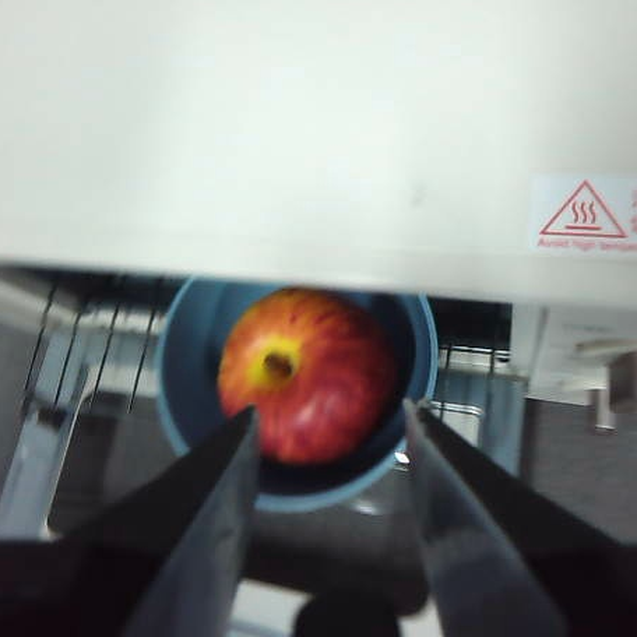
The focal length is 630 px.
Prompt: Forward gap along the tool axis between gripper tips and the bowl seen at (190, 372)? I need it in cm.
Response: Still 13.1 centimetres.

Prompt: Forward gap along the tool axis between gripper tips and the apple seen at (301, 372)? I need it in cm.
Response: Still 9.8 centimetres.

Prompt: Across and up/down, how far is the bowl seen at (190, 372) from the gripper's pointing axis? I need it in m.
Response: The gripper should go 0.064 metres left and 0.057 metres down.

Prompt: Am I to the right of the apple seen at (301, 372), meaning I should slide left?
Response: Yes

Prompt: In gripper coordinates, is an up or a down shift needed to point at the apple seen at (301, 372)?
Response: It's down.

